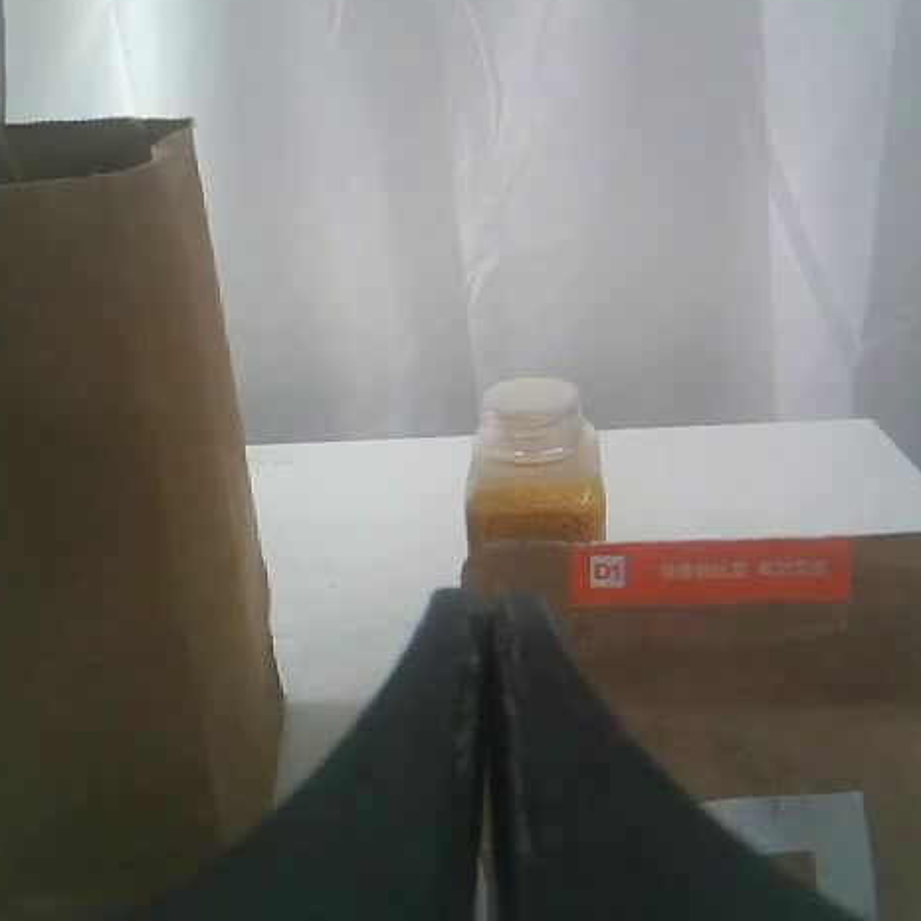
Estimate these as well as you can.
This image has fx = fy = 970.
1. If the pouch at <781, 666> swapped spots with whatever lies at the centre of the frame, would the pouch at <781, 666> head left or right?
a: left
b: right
a
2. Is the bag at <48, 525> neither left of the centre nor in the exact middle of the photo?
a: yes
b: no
b
